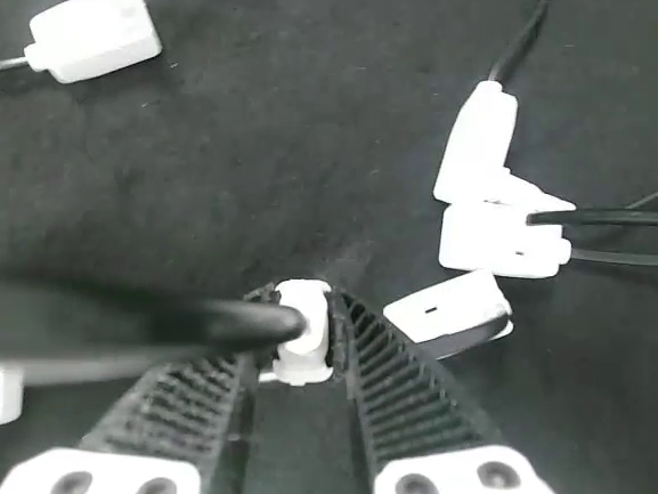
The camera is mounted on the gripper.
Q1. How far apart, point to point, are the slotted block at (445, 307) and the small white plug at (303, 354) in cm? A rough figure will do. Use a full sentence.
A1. As the crow flies, the slotted block at (445, 307) to the small white plug at (303, 354) is 12 centimeters.

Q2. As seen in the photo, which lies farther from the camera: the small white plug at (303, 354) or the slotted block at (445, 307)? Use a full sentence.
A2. As for the small white plug at (303, 354) and the slotted block at (445, 307), the farther away is the slotted block.

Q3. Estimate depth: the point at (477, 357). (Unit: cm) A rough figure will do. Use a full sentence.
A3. The distance from the camera to the point at (477, 357) comes out to 24 centimeters.

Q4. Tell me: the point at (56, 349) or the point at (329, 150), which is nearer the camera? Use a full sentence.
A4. Between the point at (56, 349) and the point at (329, 150), the one closer to the camera is the point at (56, 349).

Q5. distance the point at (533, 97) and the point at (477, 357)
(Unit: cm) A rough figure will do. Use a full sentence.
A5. In the real scene, the point at (533, 97) and the point at (477, 357) are separated by 13 centimeters, point to point.

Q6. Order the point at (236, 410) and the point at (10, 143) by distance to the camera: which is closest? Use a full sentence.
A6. Of the point at (236, 410) and the point at (10, 143), the one in front from the camera's view is the point at (236, 410).

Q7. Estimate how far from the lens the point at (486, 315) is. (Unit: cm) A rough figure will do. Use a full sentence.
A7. The picture puts the point at (486, 315) at a depth of 23 centimeters.

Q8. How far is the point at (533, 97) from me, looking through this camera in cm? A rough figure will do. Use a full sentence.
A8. The distance between the lens and the point at (533, 97) is 26 centimeters.

